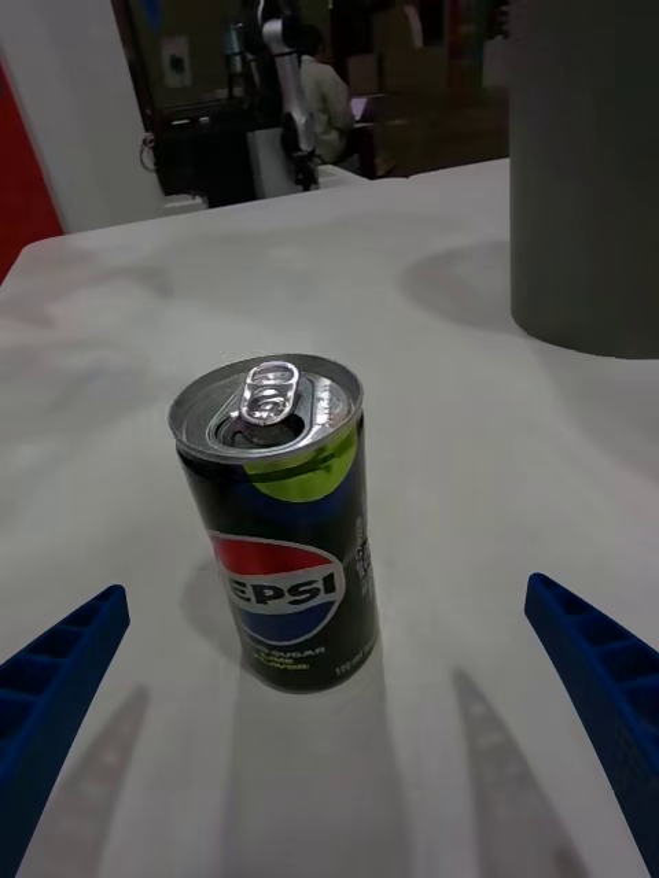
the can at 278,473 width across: 4 cm
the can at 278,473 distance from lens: 12 cm
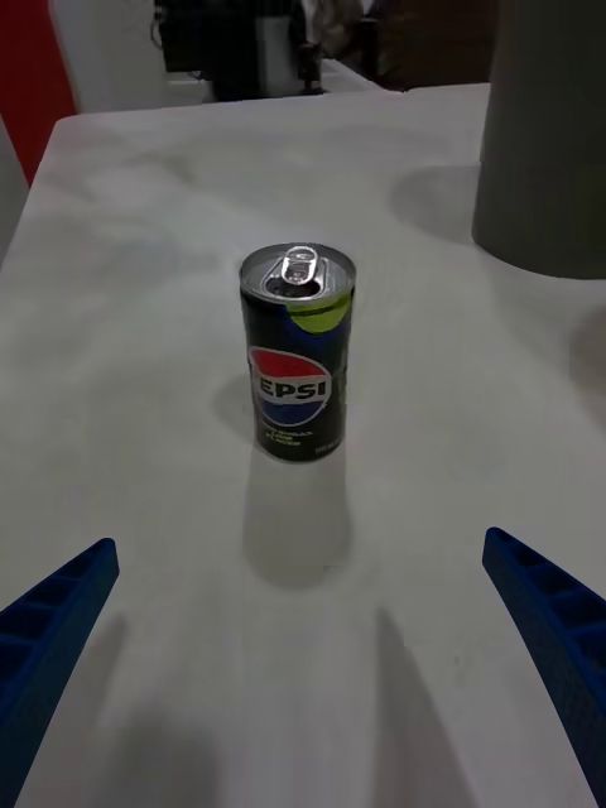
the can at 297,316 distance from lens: 20 cm
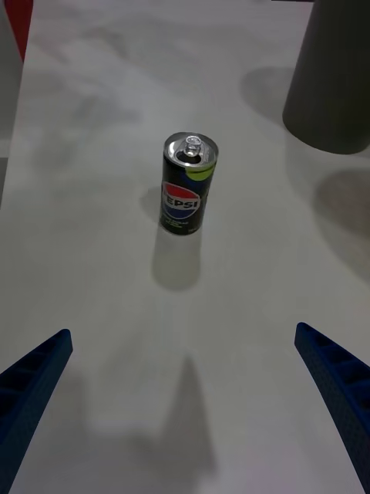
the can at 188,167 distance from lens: 26 cm
